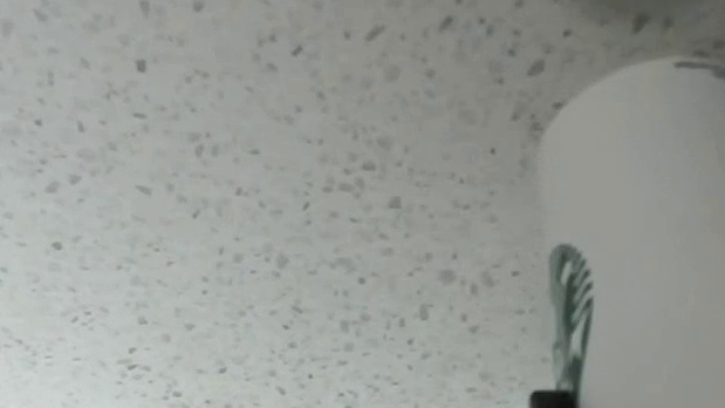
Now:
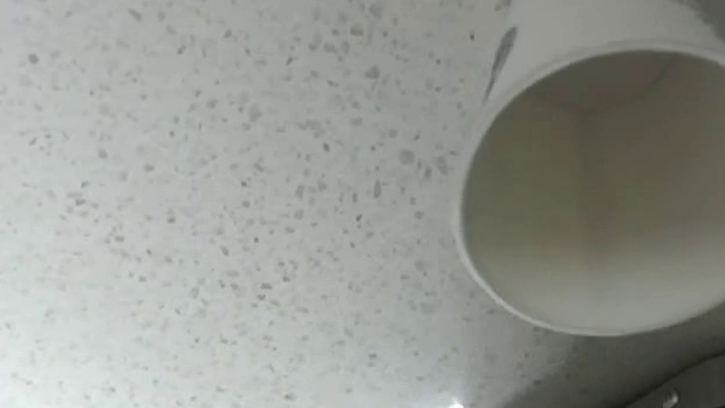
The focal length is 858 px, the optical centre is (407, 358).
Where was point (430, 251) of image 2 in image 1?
[494, 362]
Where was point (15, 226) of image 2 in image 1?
[76, 396]
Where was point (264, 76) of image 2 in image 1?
[283, 225]
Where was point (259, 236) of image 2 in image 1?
[313, 372]
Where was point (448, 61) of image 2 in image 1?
[472, 179]
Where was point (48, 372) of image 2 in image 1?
out of view
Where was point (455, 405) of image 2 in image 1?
out of view
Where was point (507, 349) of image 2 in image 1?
out of view
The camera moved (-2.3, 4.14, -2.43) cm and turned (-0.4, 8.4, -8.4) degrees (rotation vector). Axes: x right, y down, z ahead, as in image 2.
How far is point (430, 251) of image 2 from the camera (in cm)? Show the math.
Same point in image 1: (494, 362)
Lens distortion: small
With the camera's turn undone = (494, 362) rotated by (0.4, -8.4, 8.4) degrees = (367, 359)
Disparity in y = 359 - 251 = 108 px
Pixels from centre = 359 - 358 = 1 px
Depth = (focal length * move down - pixels from centre * move ahead) / disparity = (858 * 4.14 - 1 * (-2.43)) / 108 = (3552.12 - (-2.43)) / 108 = 3554.55 / 108 = 32.9 cm
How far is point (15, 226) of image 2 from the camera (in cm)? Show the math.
Same point in image 1: (76, 396)
Lens distortion: small
With the camera's turn undone = (76, 396) rotated by (0.4, -8.4, 8.4) degrees = (-80, 331)
Disparity in y = 331 - 226 = 105 px
Pixels from centre = 331 - 358 = -27 px
Depth = (focal length * move down - pixels from centre * move ahead) / disparity = (858 * 4.14 - (-27) * (-2.43)) / 105 = (3552.12 - 65.61) / 105 = 3486.51 / 105 = 33.2 cm
